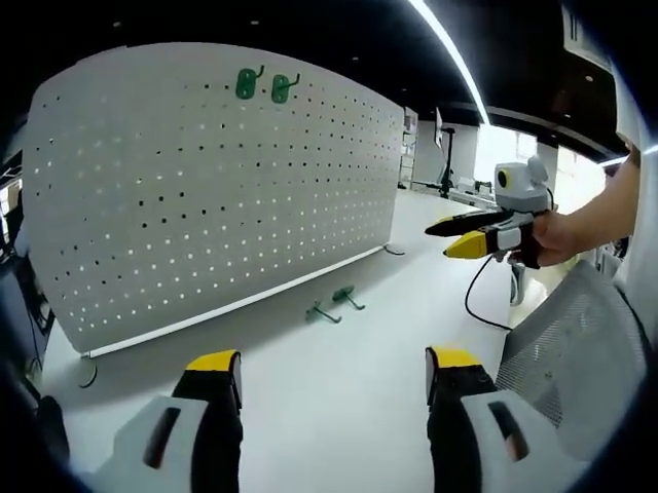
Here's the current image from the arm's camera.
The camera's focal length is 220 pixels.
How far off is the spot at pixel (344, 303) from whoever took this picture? Around 34.4 cm
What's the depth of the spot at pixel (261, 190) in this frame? Around 27.6 cm
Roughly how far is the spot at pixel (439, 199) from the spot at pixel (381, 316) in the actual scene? Around 163.4 cm
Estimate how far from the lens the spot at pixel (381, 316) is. Around 31.7 cm
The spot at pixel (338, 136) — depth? Around 33.3 cm
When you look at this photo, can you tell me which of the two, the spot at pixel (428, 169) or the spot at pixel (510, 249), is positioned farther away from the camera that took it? The spot at pixel (428, 169)
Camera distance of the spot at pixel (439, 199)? Around 162.5 cm
